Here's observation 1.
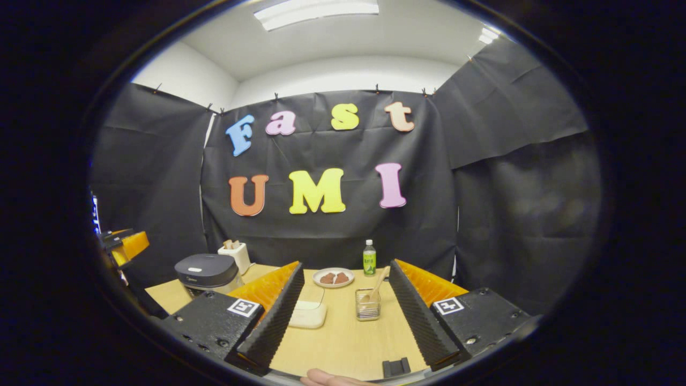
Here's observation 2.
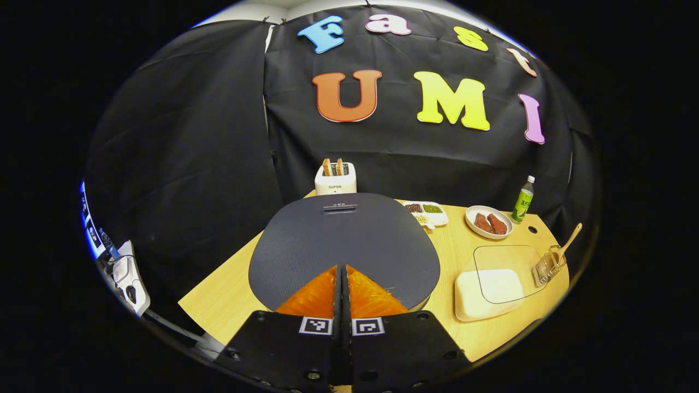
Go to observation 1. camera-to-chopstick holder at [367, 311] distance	39.0 centimeters
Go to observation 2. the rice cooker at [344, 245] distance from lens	17.8 centimeters
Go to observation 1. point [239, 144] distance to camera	104.5 centimeters
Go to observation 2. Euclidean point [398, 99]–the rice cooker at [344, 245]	70.8 centimeters
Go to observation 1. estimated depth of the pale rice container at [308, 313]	40.2 centimeters
